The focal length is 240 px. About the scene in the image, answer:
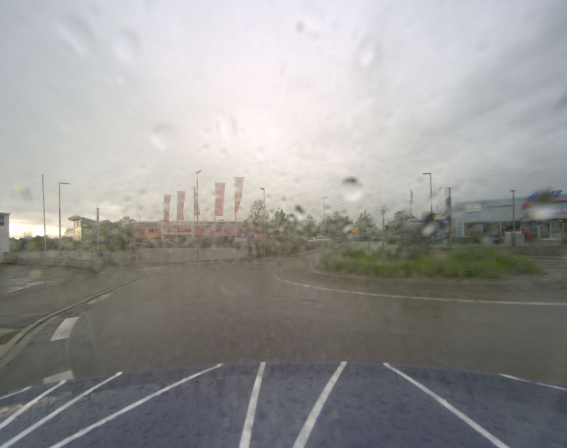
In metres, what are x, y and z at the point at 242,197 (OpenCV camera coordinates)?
(-5.18, -3.22, 29.22)

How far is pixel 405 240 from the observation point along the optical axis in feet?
39.8

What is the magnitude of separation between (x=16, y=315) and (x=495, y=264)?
1395cm

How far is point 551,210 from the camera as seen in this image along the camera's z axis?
3096 centimetres

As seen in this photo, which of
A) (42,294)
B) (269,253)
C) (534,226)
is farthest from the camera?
(534,226)

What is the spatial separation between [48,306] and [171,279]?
5520 mm

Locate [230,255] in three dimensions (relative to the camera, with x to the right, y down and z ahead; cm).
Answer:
(-664, 390, 2886)

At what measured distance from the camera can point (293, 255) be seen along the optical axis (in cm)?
2856

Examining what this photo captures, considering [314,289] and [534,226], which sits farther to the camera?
[534,226]

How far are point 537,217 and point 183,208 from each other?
150ft

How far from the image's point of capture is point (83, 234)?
2203 inches

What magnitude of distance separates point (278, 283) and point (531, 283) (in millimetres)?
7953

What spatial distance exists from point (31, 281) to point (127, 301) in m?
8.32

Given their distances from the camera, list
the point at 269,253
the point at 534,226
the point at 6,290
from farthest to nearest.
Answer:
the point at 534,226 > the point at 269,253 > the point at 6,290

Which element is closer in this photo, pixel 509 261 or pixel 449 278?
pixel 449 278

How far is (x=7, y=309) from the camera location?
5.80 metres

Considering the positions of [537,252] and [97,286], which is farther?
[537,252]

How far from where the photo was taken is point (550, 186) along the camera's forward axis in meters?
34.8

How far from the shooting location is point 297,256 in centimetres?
2766

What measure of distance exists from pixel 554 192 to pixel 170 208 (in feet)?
174

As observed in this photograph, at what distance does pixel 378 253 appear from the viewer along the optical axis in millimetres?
14946

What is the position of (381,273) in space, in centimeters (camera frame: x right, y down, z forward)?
(352, 182, 893)

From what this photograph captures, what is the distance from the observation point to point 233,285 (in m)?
9.46
